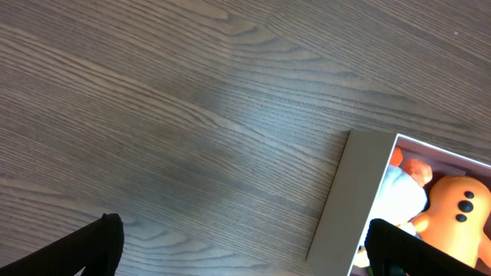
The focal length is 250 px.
[request] How far do I shift left or right to line up with the orange toy located at (449,225)? No need to be exact.
[reply] Right: 25 centimeters
[request] How much farther forward along the tool axis is the orange toy located at (449,225) than the fingertips? No need to be exact.
[reply] Around 15 centimeters
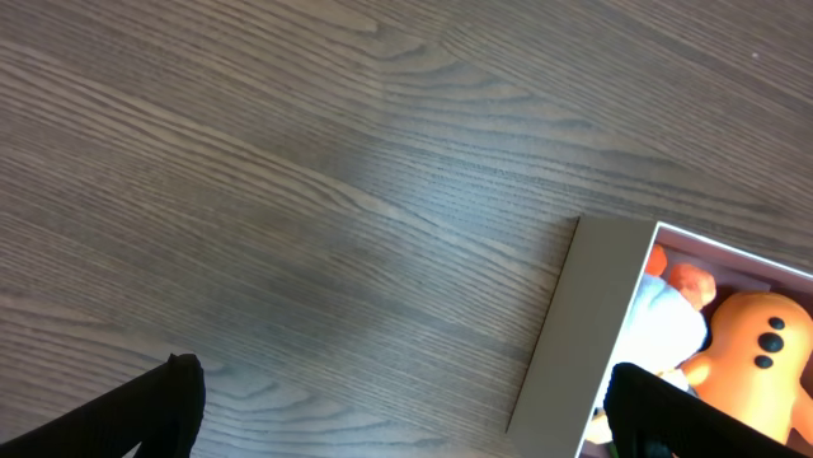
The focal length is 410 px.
[request] How far do I shift left or right to line up with the orange toy located at (743,374)? No need to be exact.
[reply] Right: 25 centimeters
[request] How much farther forward along the tool axis is the orange toy located at (743,374) than the fingertips? No need to be exact.
[reply] Around 15 centimeters
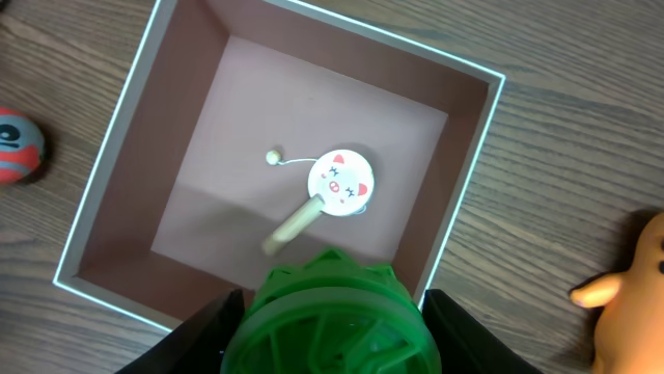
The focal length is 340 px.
[request] How far do I shift left or right to line up with the box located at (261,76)? No need to be exact.
[reply] Left: 6 centimeters
[request] How much farther forward along the tool axis is the box than the fingertips? No need to be exact.
[reply] Around 21 centimeters
